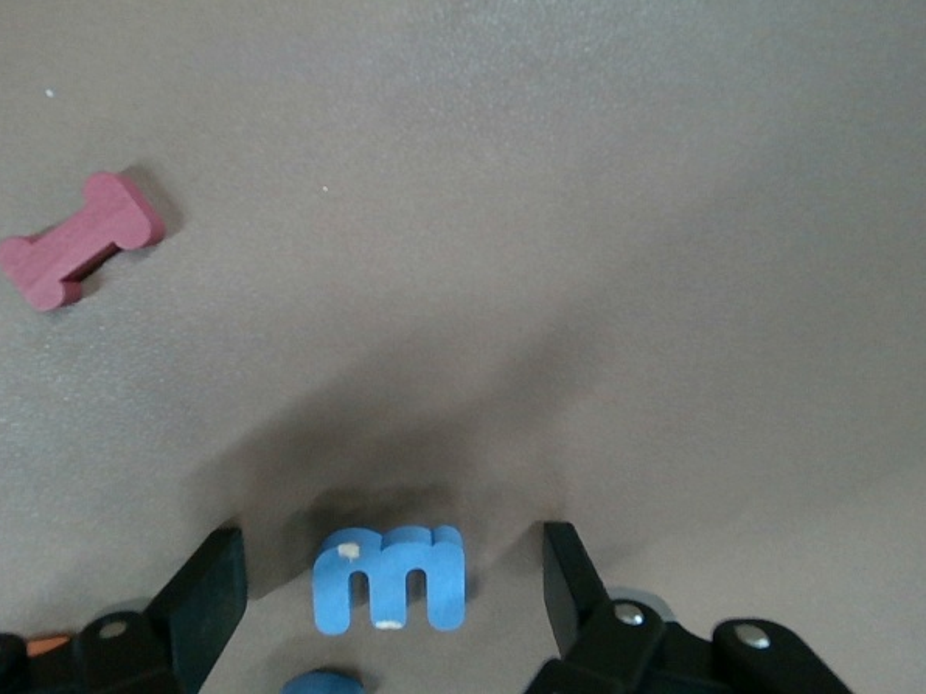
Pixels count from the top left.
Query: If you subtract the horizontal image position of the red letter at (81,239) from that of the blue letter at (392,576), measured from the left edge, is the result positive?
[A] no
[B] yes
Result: [B]
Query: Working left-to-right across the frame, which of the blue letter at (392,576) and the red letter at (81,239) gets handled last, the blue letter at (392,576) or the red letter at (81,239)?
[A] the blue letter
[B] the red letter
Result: [A]
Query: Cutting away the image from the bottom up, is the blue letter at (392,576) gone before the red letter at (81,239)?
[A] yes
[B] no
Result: [A]
